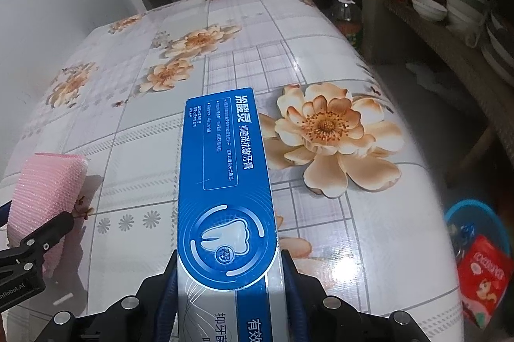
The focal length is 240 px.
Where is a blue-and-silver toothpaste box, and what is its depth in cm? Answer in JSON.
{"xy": [232, 320], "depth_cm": 8.7}
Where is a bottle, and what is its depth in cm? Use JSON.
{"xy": [345, 15], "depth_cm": 64.4}
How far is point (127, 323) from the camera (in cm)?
6.4
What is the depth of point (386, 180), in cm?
13.8
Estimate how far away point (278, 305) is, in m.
0.087
